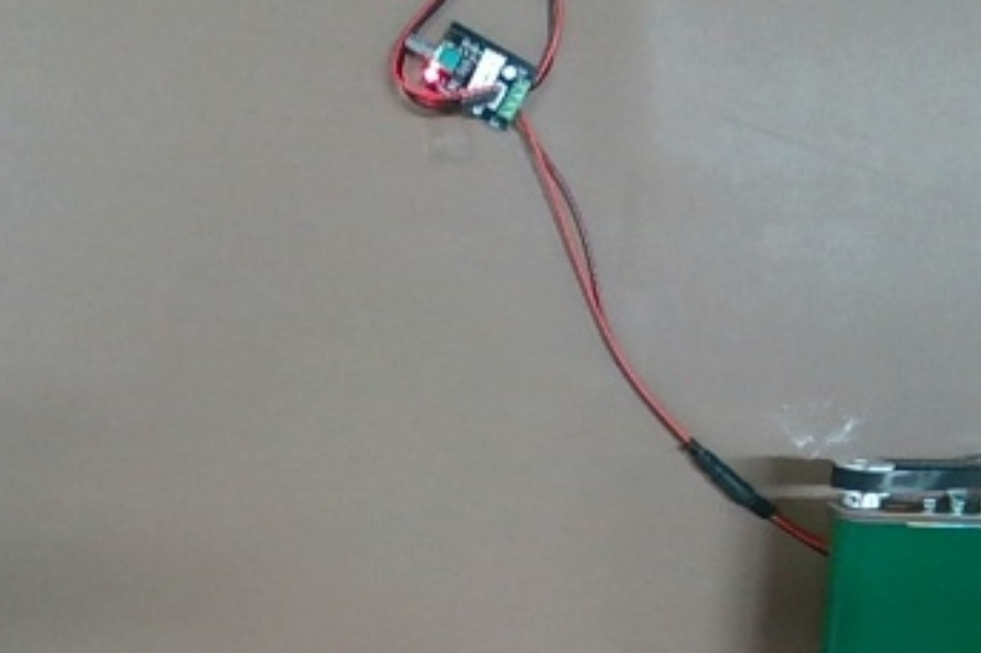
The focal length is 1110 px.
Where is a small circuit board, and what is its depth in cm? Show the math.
Position in the image: (469, 64)
Edges: (434, 52), (524, 102)
Apparent span = sqrt((524 - 434)^2 + (102 - 52)^2) = 103 px
Actual span: about 5.0 cm
Depth = focal length * actual span / apparent span = 1110 * 5.0 / 103 = 53.9 cm
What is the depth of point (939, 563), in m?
0.52
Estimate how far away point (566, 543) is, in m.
0.59
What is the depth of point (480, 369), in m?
0.57
